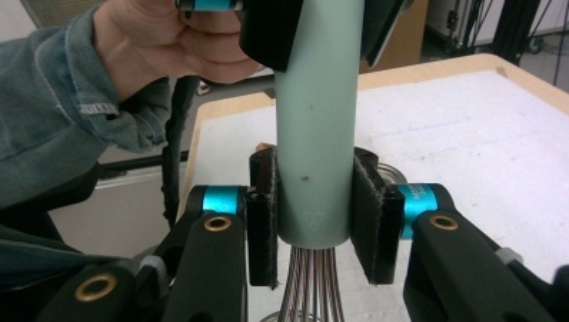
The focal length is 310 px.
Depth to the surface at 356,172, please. 3.5 inches
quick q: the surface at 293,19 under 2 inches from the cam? no
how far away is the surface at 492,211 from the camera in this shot 12.3 inches
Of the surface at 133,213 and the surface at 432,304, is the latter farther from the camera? no
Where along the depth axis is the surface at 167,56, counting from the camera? 7.8 inches
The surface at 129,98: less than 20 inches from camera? yes
